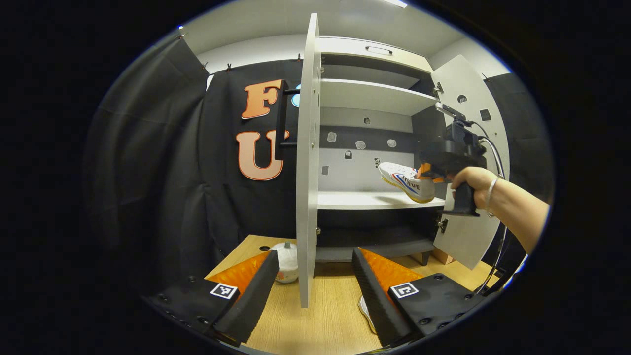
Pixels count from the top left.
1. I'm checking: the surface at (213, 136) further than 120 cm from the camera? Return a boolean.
false
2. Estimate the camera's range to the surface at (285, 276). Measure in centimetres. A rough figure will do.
About 39 cm.
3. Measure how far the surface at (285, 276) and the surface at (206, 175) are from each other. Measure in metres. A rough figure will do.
Best guess: 0.71 m.
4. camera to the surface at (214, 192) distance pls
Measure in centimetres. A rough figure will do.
It's 76 cm away.
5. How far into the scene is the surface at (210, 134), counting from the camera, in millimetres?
That's 732 mm.
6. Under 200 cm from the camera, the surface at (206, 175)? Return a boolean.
true
